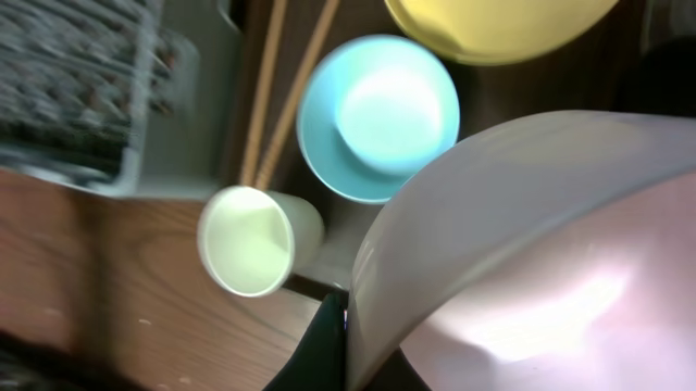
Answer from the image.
Input: Someone wants to drag the blue bowl at (375, 54) to the yellow plate at (482, 32). Do they drag it right or left in the picture?
Output: right
Input: Toward the blue bowl at (375, 54): must the white cup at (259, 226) shift left or right in the frame?
Output: right
Input: If you start at the blue bowl at (375, 54) and move toward the white cup in the picture, do you go down or up?
Output: down
Input: Can you confirm whether the white cup is narrower than 18 centimetres?
Output: yes
